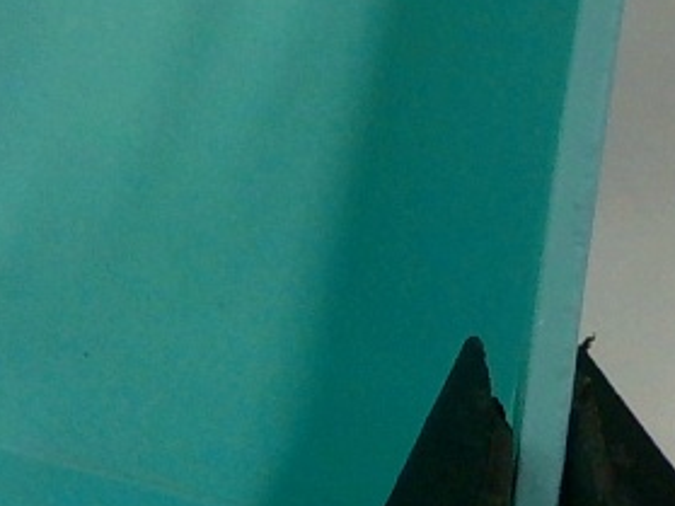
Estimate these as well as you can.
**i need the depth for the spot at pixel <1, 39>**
8.3 inches

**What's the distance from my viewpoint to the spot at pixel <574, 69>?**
3.5 inches

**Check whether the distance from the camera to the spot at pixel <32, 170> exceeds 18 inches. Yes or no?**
No

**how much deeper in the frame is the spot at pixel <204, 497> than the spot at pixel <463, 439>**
4.4 inches

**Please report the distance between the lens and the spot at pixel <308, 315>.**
7.7 inches

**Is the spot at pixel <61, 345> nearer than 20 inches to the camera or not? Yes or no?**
Yes

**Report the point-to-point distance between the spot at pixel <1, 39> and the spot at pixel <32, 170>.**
1.2 inches

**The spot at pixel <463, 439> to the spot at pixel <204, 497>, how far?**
4.7 inches

